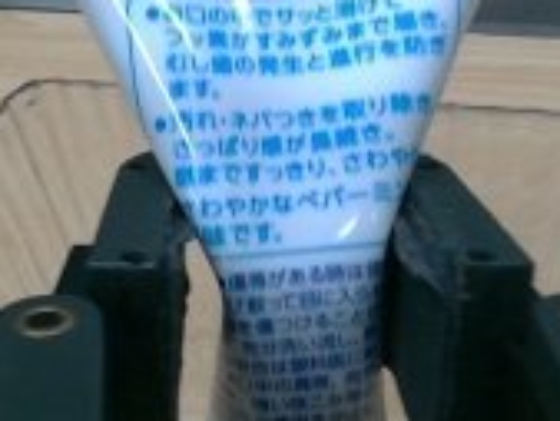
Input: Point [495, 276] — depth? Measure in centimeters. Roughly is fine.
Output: 7
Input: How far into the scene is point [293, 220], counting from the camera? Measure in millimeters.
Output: 86
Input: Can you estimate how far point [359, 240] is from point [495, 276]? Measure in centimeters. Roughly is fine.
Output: 2
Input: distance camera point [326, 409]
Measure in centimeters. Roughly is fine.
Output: 9
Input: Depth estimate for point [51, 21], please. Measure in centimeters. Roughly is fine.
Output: 41
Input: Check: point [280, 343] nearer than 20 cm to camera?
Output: Yes
